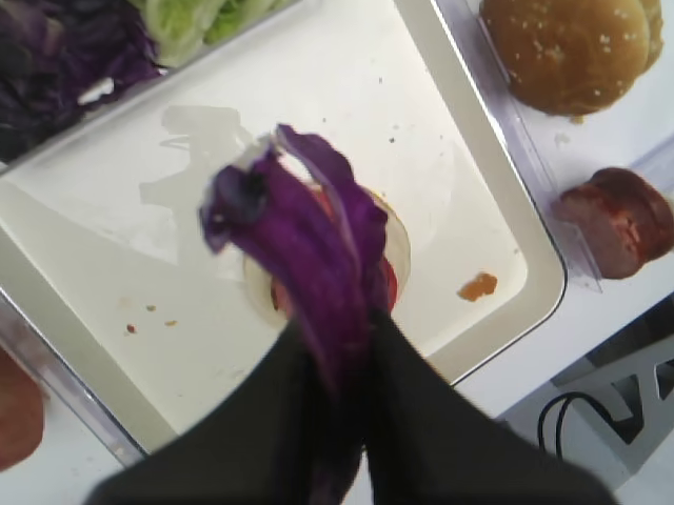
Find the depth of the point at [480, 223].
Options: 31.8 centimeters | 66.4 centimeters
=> 31.8 centimeters
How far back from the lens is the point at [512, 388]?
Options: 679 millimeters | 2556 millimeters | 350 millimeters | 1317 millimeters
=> 350 millimeters
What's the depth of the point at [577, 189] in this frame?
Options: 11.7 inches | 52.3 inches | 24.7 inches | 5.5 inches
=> 11.7 inches
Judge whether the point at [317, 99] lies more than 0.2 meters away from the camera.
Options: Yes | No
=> Yes
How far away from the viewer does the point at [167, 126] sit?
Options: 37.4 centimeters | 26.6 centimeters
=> 26.6 centimeters
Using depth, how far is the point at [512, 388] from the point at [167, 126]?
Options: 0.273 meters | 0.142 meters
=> 0.273 meters
